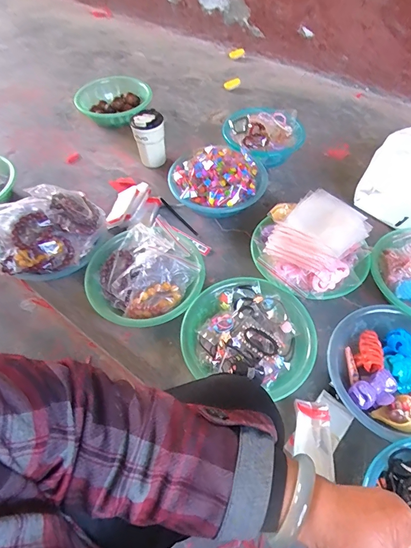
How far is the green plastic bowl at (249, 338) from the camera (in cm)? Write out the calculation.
Endpoints: (179, 338), (317, 338)
Physical size ≈ 25.9 cm
Size in pixels = 317 − 179 = 138 px
Focal length ≈ 360 px
Distance from the camera = focal length × physical size / size in pixels = 360 × 25.9 / 138 = 67.6 cm
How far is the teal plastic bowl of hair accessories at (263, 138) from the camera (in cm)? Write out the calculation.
Endpoints: (222, 135), (306, 135)
Physical size ≈ 23.3 cm
Size in pixels = 306 − 222 = 84 px
Distance from the camera = focal length × physical size / size in pixels = 360 × 23.3 / 84 = 99.9 cm
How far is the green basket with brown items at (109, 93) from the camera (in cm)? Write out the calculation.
Endpoints: (73, 100), (151, 100)
Physical size ≈ 25.2 cm
Size in pixels = 151 − 73 = 78 px
Distance from the camera = focal length × physical size / size in pixels = 360 × 25.2 / 78 = 116.3 cm
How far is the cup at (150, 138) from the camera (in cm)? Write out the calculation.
Endpoints: (142, 110), (160, 167)
Physical size ≈ 16.2 cm
Size in pixels = √((160 − 142)² + (167 − 110)²) = 60 px
Distance from the camera = focal length × physical size / size in pixels = 360 × 16.2 / 60 = 97.2 cm
